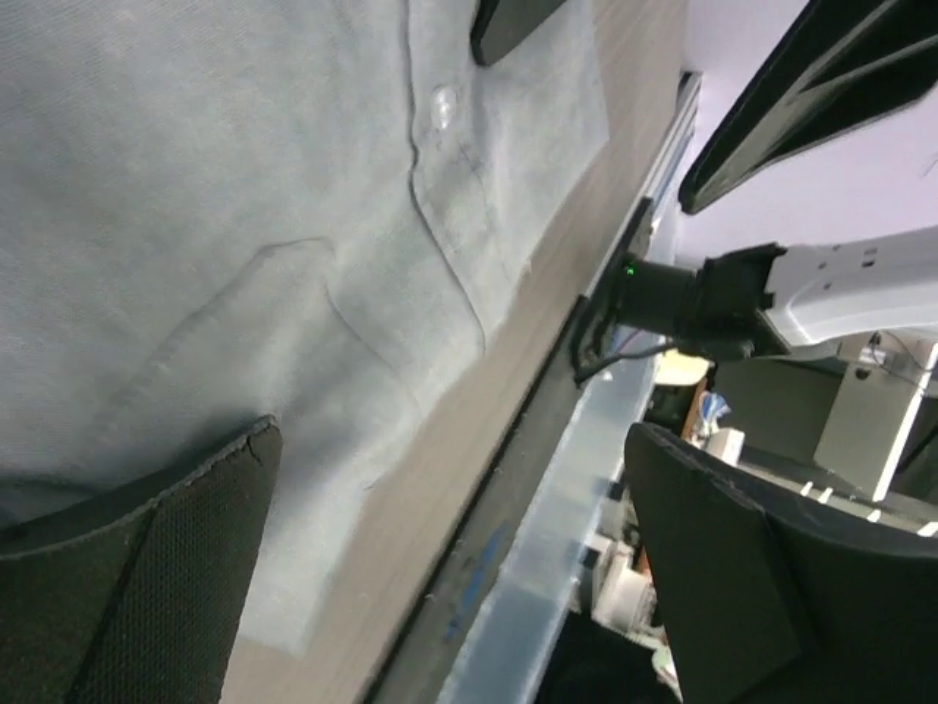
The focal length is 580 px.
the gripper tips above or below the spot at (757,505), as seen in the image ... Above.
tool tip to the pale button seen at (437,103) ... 4.2 inches.
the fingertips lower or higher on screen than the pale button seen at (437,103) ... Lower.
